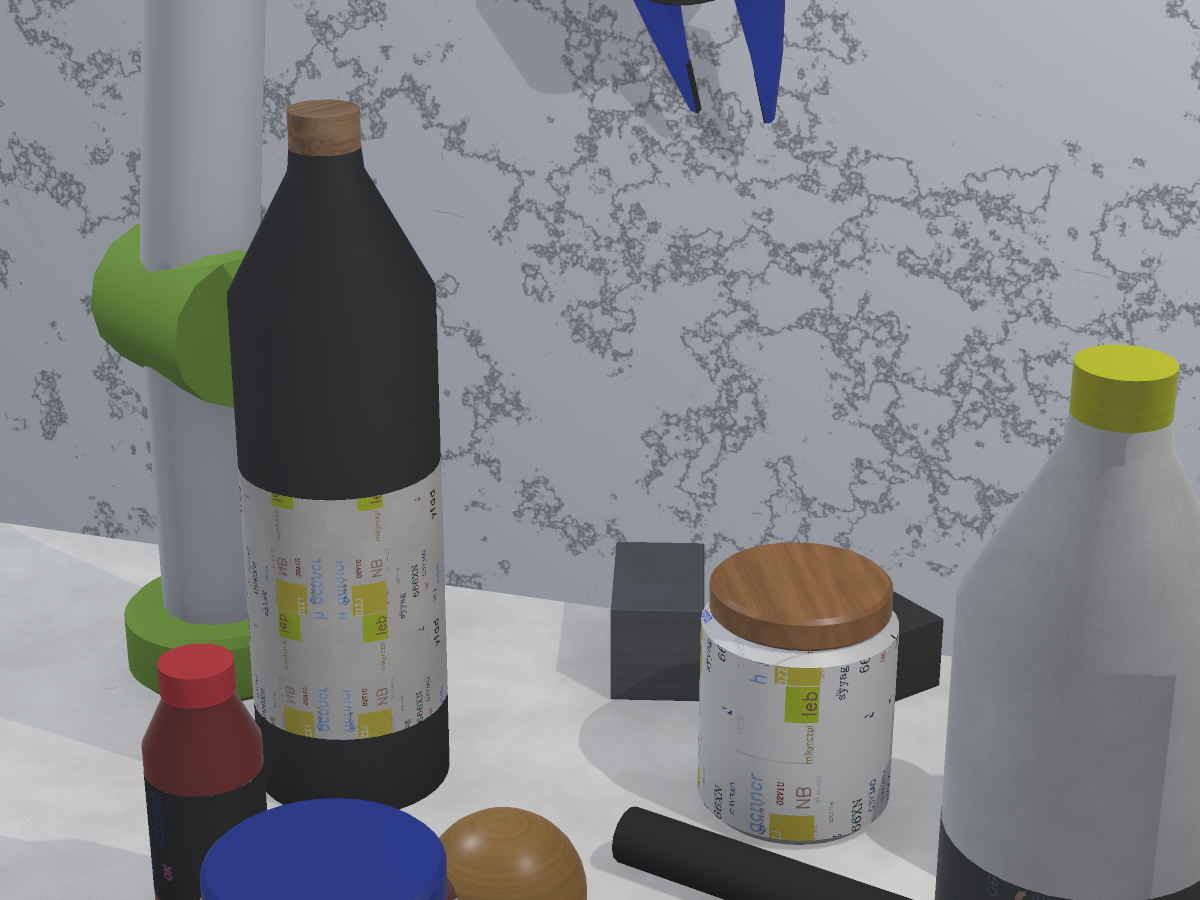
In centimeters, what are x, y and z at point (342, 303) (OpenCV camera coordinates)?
(-10.4, -5.9, 91.6)

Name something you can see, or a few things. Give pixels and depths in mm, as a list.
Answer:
- bottle [198, 765]: 886 mm

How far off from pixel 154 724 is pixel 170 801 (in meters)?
0.031

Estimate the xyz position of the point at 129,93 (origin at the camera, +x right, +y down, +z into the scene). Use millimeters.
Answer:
(-292, -222, 1403)

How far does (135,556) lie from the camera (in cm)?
125.1

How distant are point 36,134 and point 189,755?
2.181 feet

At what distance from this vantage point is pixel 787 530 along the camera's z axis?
4.535ft

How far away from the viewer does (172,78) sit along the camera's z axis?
39.51 inches

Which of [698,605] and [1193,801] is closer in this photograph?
[1193,801]

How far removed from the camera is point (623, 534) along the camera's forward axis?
4.650 feet

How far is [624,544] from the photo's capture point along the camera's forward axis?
1.149 metres

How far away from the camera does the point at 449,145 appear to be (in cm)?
135.2

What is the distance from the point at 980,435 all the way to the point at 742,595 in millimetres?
401

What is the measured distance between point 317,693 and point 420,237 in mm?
464

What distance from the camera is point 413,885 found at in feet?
2.388

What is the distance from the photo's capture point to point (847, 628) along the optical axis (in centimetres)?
94.5

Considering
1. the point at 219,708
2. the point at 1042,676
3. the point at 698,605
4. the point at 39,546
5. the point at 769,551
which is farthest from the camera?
the point at 39,546

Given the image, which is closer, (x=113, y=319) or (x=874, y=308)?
(x=113, y=319)
